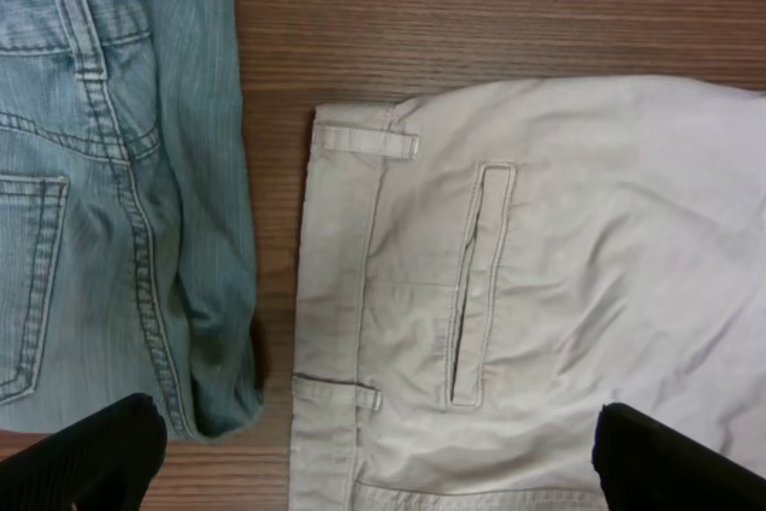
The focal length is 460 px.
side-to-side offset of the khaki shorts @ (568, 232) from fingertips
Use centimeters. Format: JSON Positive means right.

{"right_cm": 11.2}

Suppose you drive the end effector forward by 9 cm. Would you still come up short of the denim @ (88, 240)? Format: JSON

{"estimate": true}

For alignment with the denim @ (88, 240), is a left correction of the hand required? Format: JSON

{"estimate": true}

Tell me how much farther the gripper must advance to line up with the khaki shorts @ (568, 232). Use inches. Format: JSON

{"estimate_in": 7.2}

